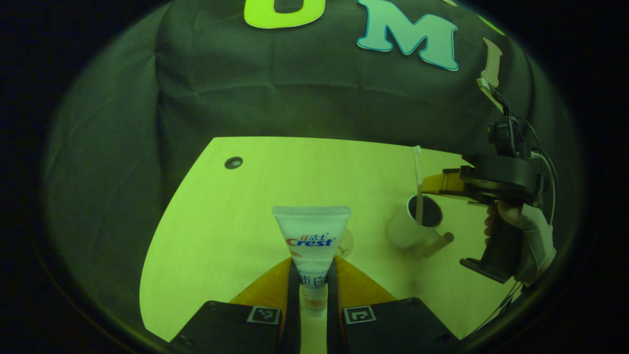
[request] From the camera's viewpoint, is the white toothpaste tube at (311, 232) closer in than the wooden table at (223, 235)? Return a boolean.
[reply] true
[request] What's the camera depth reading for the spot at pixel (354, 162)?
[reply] 53.8 centimeters
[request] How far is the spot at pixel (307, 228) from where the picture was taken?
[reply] 9.0 centimeters
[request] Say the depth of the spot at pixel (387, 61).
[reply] 44.4 centimeters
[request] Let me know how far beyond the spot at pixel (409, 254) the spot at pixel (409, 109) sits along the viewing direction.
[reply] 23.8 centimeters
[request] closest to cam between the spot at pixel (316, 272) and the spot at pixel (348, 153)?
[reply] the spot at pixel (316, 272)
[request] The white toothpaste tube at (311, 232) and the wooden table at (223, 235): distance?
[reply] 34.7 centimeters
